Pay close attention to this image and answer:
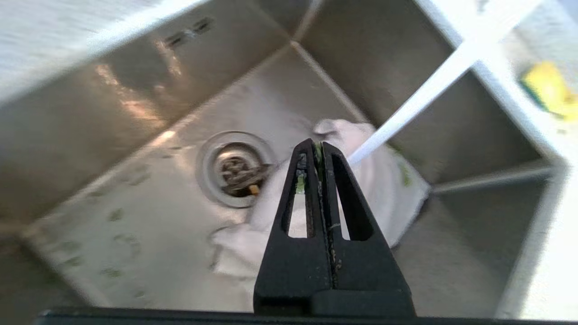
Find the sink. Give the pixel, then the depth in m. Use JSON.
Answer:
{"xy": [136, 149], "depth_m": 0.417}

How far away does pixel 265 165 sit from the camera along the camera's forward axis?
46.7 cm

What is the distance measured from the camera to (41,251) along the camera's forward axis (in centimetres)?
36.3

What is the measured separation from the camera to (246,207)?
1.476 feet

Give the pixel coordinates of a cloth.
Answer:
[384,181]
